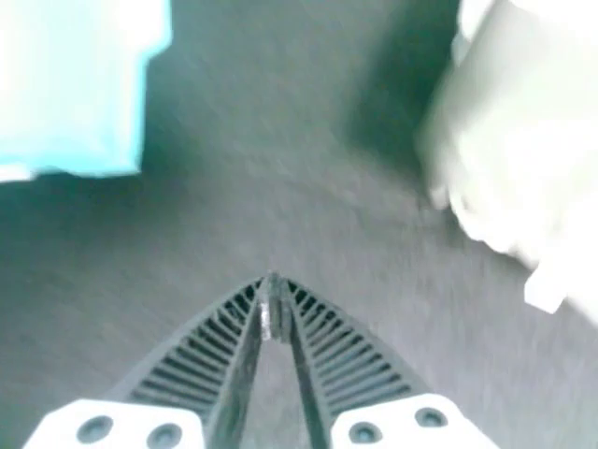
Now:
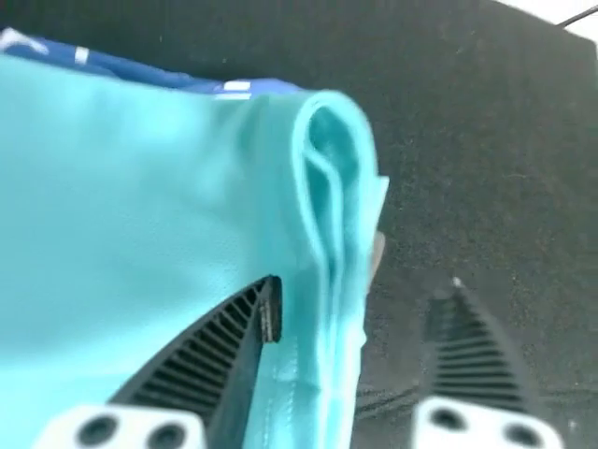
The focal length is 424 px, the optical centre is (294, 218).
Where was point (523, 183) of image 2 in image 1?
out of view
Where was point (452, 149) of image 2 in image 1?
out of view
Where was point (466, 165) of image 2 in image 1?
out of view
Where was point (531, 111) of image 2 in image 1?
out of view
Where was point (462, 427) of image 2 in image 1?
on the gripper
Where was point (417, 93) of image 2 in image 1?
out of view
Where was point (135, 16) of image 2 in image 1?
out of view
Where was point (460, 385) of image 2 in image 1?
on the gripper
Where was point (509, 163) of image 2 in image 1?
out of view
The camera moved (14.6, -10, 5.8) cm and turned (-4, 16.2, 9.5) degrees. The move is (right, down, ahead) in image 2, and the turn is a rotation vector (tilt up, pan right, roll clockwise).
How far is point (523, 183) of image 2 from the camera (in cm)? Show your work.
In image 1: out of view, so can't triangulate
Depth by eye ≈ 31.4 cm
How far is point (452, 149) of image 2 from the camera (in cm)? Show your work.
In image 1: out of view, so can't triangulate
Depth by eye ≈ 29.2 cm
